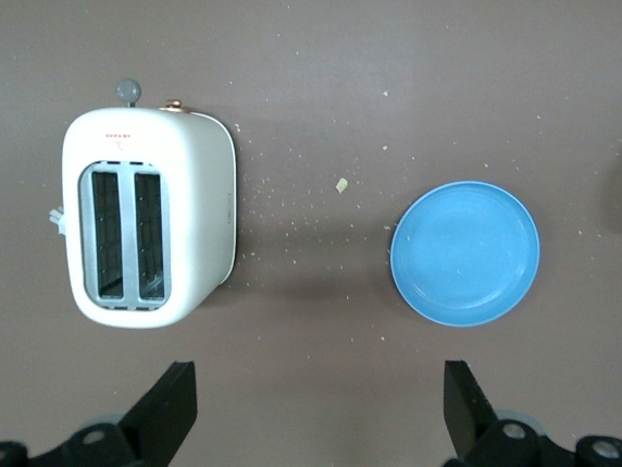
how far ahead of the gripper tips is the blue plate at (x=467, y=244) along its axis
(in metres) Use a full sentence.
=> For the fingertips to be even with the blue plate at (x=467, y=244), the arm must advance 0.406 metres.
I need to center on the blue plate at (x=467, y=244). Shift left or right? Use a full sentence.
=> For alignment with the blue plate at (x=467, y=244), the direction of travel is right.
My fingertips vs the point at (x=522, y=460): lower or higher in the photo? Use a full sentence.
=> In the photo, the fingertips appear higher than the point at (x=522, y=460).
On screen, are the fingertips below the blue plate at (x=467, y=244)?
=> Yes.
